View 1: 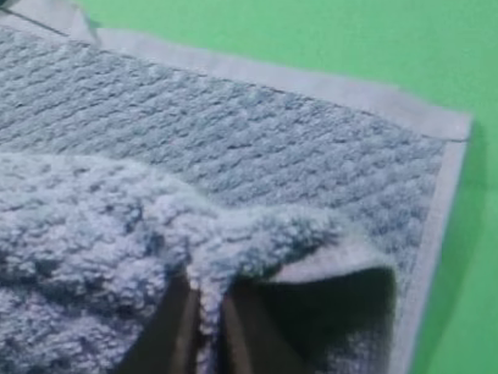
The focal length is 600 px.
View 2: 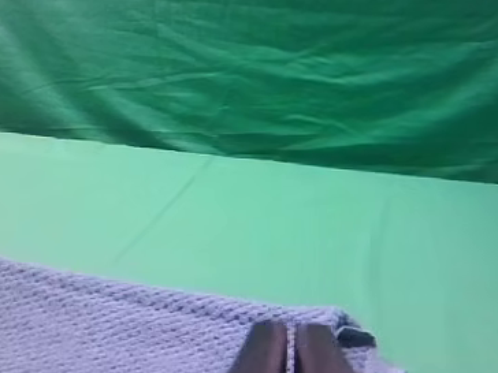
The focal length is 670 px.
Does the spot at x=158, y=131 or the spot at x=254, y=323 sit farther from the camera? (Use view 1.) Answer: I'd go with the spot at x=158, y=131.
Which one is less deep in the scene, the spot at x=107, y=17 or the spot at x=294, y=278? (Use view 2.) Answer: The spot at x=294, y=278, by the look of it.
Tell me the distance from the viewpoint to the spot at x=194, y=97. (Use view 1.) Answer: About 25.8 cm from the camera.
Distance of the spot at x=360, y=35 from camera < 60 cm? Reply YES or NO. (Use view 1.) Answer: YES
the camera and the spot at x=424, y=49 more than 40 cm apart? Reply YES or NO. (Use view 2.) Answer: YES
